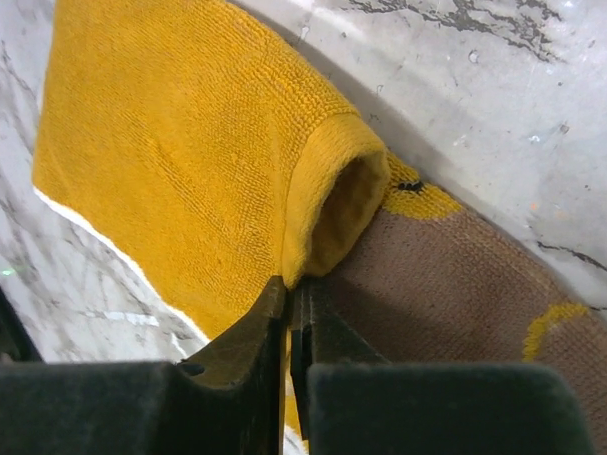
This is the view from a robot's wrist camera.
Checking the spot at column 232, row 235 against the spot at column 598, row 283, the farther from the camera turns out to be the spot at column 232, row 235.
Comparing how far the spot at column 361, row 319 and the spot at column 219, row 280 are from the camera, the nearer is the spot at column 361, row 319.
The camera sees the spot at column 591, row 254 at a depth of 10cm.
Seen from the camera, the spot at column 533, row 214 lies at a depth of 11cm.
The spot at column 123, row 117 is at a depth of 19cm.
